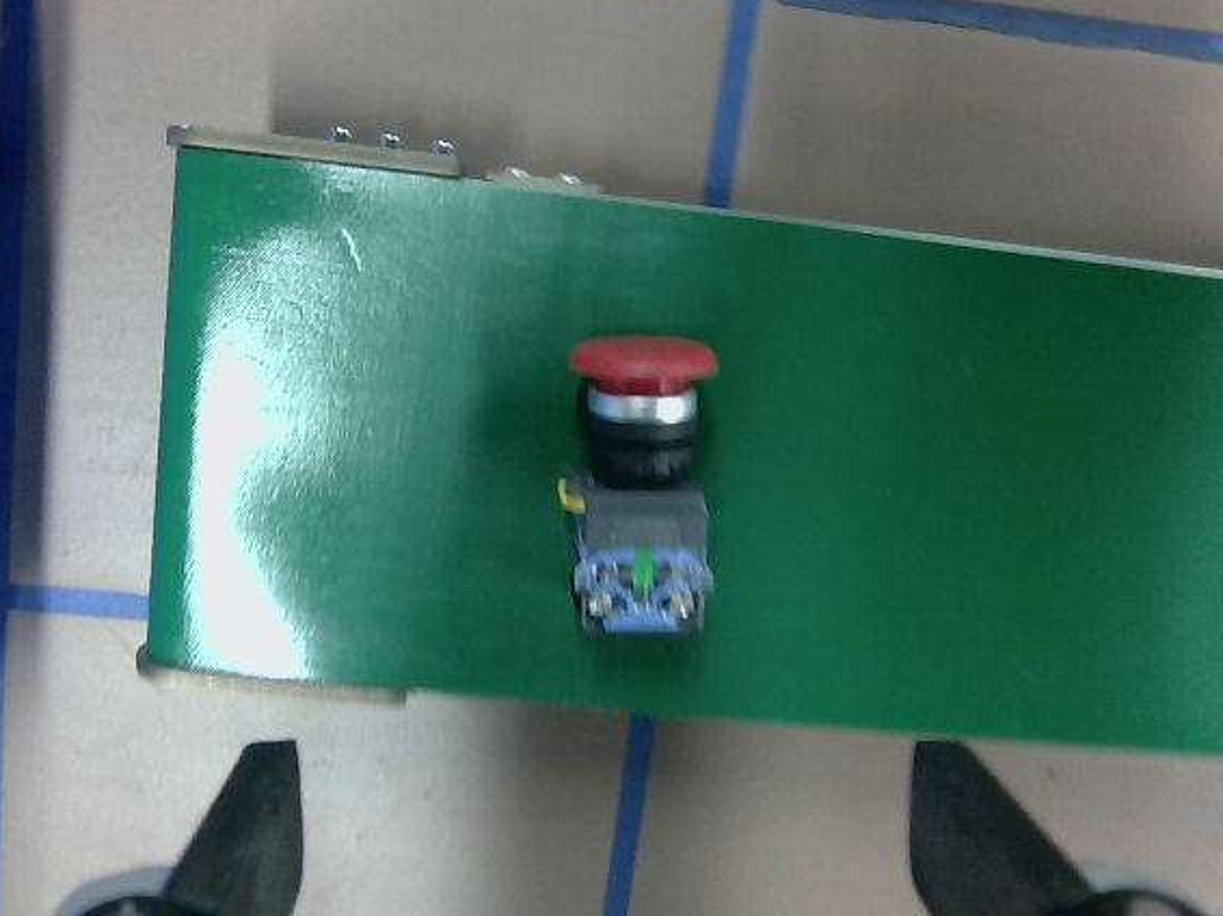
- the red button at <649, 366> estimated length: 1.6 in
